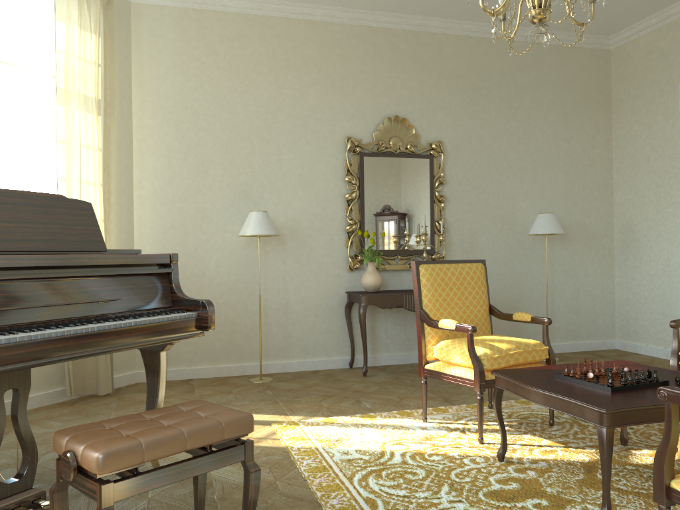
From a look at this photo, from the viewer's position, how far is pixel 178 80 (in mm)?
5516

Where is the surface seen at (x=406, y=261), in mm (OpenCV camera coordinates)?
(693, 66, 6116)

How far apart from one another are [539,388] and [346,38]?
4378 mm

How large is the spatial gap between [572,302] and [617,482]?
4.10 metres

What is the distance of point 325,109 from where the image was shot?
19.4ft

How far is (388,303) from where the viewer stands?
18.1 feet

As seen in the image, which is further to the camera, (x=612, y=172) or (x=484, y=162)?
(x=612, y=172)

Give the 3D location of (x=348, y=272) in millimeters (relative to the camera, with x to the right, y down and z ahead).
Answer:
(91, 178, 5970)

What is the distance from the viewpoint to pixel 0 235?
241cm

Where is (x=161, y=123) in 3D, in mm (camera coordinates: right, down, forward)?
(-1657, -1225, 5473)

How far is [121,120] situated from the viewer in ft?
17.4

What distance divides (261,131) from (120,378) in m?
2.63

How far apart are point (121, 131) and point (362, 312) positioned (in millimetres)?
2728

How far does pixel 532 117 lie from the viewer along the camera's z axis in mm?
6586

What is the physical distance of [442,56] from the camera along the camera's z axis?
6281 mm

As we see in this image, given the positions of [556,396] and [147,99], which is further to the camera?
[147,99]

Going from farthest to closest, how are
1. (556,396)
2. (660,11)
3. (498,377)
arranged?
(660,11)
(498,377)
(556,396)

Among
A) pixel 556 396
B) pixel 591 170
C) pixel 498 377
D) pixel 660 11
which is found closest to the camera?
pixel 556 396

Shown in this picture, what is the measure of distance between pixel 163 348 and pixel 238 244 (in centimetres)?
262

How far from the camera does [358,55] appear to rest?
19.7 ft

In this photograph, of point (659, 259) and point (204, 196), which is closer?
point (204, 196)

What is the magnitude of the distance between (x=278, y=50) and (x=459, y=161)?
7.23 ft

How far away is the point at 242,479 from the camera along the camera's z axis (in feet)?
9.80
